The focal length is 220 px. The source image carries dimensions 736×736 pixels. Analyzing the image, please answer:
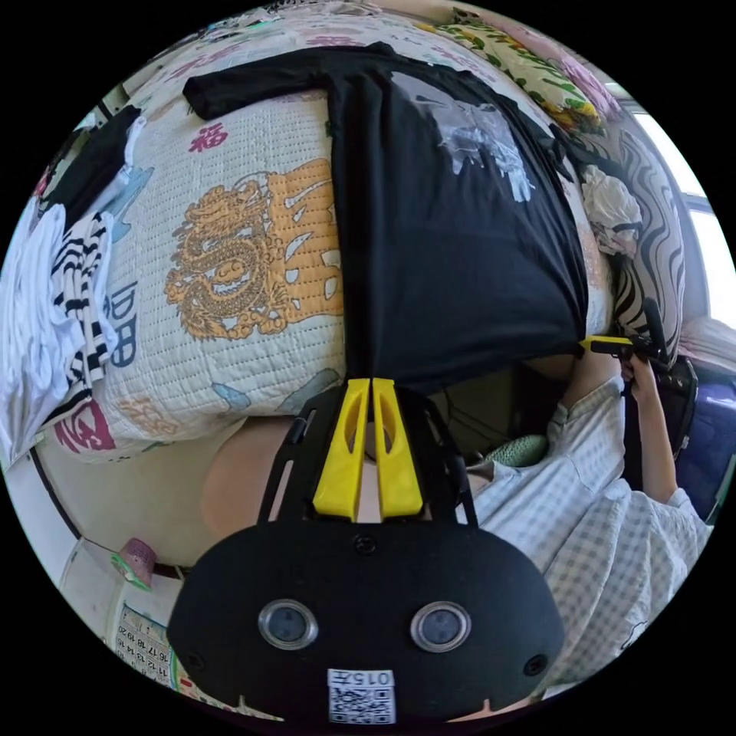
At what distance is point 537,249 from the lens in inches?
9.38

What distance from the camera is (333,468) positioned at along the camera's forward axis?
0.072m

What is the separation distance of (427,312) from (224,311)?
0.618 ft

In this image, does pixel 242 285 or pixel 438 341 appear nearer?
pixel 242 285

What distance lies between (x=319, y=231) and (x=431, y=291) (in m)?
0.121

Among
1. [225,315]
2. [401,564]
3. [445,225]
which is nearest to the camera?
[401,564]

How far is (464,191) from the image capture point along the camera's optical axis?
19.0 centimetres

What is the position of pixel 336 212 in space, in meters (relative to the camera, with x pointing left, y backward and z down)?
(0.033, -0.164, -0.150)

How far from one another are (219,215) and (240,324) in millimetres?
115

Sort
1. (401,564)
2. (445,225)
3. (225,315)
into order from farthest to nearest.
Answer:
(445,225) → (225,315) → (401,564)

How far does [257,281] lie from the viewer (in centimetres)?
16.0

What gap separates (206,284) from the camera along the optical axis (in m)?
0.147

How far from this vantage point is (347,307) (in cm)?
17.9

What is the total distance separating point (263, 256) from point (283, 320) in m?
0.062

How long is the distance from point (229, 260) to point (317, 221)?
0.086m

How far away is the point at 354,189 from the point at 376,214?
0.034 meters

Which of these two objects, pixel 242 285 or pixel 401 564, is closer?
pixel 401 564

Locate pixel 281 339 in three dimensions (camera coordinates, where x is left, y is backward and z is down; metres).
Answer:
(0.077, -0.172, -0.031)

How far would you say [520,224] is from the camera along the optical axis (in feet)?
0.727

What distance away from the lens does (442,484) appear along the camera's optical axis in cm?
6.5

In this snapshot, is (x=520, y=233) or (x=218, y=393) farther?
(x=520, y=233)

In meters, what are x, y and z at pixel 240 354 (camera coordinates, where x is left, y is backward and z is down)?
(0.113, -0.164, -0.018)

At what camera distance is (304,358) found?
184 mm
